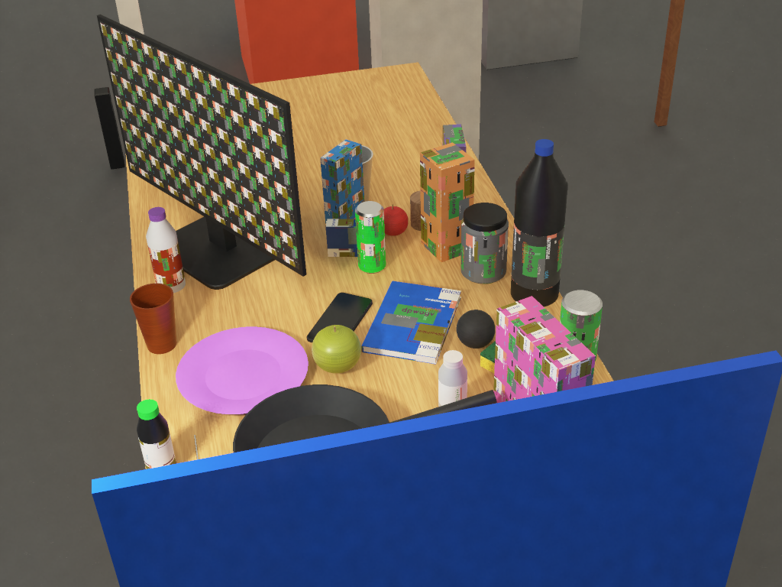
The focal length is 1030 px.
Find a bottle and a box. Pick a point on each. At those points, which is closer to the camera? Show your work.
Bottle: at (538, 228), depth: about 176.5 cm
Box: at (342, 180), depth: about 197.8 cm
Compare the depths: 176.5 < 197.8
Closer: bottle
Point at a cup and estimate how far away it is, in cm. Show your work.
Pixel: (156, 316)
Edges: (150, 283), (155, 353)
Span in the image = sqrt((155 - 150)^2 + (353 - 283)^2) = 70 px
Actual span: about 12.0 cm
Distance from the camera = focal length * actual span / span in the image = 1030 * 12.0 / 70 = 176.6 cm
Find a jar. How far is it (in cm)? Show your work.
Pixel: (484, 243)
Edges: (483, 283), (485, 202)
Span in the image = sqrt((485 - 483)^2 + (283 - 202)^2) = 81 px
Actual span: about 15.0 cm
Distance from the camera = focal length * actual span / span in the image = 1030 * 15.0 / 81 = 190.7 cm
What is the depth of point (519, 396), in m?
1.561
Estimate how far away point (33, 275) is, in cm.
304.0
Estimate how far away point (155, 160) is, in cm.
204.2
